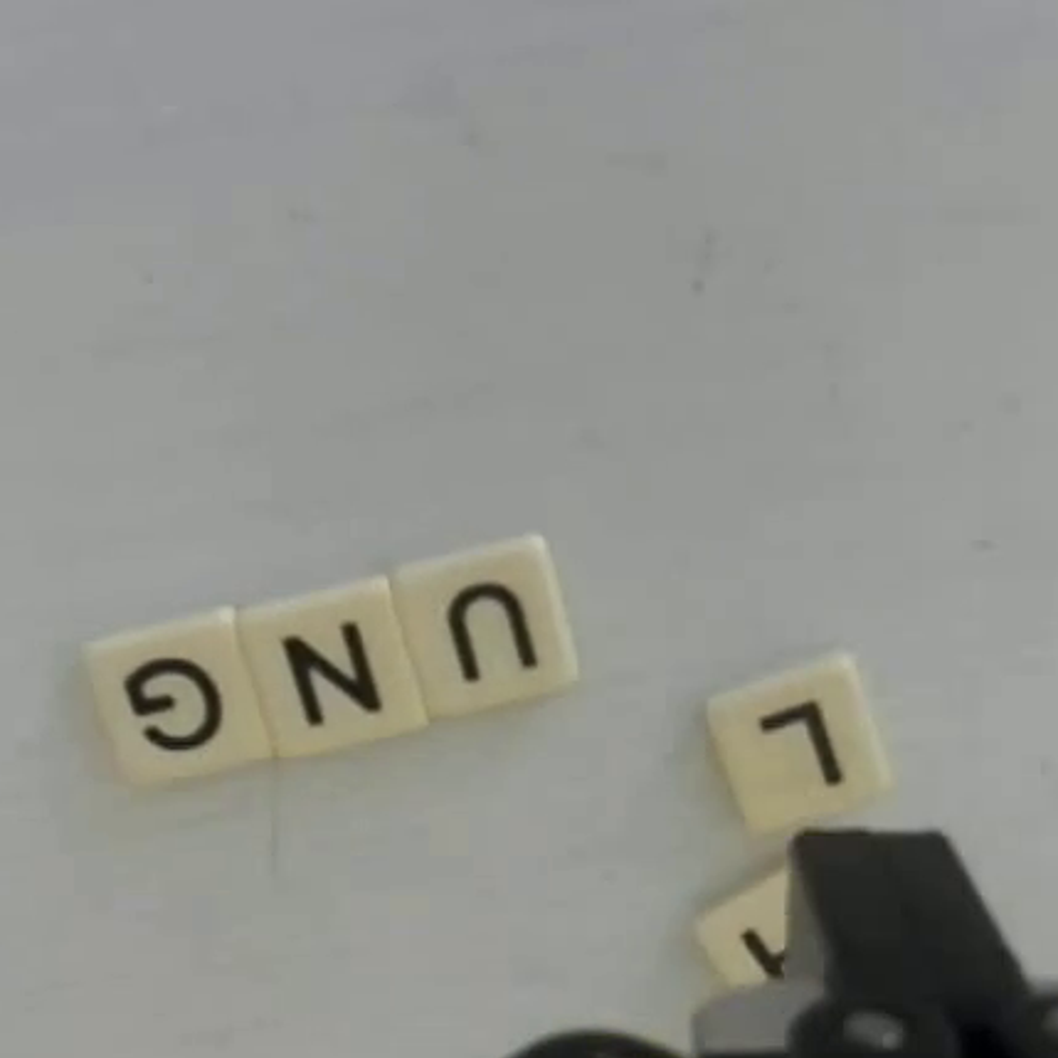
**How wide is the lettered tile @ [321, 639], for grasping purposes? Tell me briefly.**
A grasp on the lettered tile @ [321, 639] requires a jaw opening of about 2cm.

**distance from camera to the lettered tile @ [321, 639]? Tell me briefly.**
The lettered tile @ [321, 639] lies at roughly 21cm from the camera.

